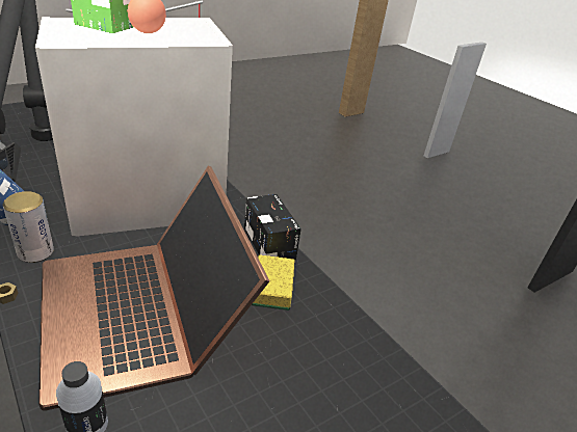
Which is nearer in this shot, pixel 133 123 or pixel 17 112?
pixel 133 123

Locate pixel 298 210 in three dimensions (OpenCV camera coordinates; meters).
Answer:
(0.056, -0.031, 2.739)

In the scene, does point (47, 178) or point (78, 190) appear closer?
point (78, 190)

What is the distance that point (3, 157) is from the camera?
0.97 meters

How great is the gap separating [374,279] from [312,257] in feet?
1.04

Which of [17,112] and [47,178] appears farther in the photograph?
[17,112]

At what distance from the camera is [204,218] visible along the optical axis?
0.83 m

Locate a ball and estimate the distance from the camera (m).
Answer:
[147,12], 0.819 m

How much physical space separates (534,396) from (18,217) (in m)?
1.88

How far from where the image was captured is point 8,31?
1088 millimetres

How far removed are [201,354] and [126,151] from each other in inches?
16.34

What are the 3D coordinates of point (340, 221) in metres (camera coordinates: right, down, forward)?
(0.283, 0.033, 2.691)

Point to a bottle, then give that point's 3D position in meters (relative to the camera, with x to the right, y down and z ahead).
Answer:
(81, 403), at (-0.252, 0.229, 0.567)

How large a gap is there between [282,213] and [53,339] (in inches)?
18.51

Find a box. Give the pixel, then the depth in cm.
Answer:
[271, 226], 92.1 cm

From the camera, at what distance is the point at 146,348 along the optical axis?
73.3 cm

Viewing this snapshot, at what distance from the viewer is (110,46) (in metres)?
0.79

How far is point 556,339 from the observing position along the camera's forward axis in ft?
7.02

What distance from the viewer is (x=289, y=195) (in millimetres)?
2855

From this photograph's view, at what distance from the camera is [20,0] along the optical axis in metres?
1.11
